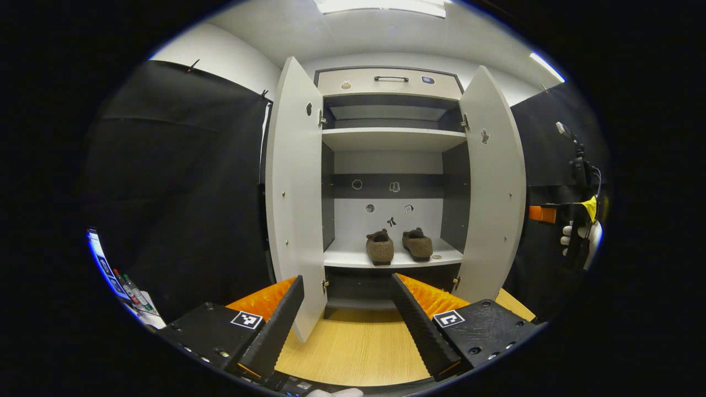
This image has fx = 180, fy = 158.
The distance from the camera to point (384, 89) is 451 mm.
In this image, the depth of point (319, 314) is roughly 425 mm.
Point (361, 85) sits 459 mm from the camera.
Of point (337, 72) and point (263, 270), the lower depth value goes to point (337, 72).
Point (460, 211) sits 526 mm from the camera.
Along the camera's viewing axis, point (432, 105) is 504 mm out.
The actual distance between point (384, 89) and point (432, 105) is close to 195 mm.
